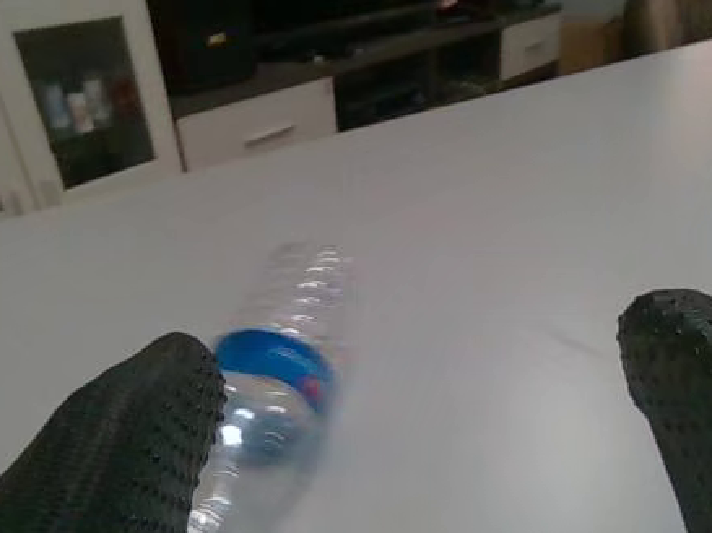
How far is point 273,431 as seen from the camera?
22.5 cm

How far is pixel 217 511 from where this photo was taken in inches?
8.09

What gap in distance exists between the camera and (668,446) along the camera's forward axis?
87 millimetres

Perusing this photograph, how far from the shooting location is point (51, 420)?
7.5cm

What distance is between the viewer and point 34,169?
1.210 metres

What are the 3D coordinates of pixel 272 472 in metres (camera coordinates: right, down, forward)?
(-0.029, 0.071, 0.226)

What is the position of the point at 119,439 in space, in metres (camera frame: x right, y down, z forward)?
(-0.025, 0.019, 0.070)

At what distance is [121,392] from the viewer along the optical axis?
7.8 centimetres

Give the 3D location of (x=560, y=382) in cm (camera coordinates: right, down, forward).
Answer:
(8.6, 4.9, 27.3)

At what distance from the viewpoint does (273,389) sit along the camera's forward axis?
0.761ft

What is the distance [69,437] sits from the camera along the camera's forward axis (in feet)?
0.230

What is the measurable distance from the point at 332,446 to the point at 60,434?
191mm

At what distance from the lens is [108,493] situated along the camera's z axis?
6.6 cm

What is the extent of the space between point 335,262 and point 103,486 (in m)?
0.249
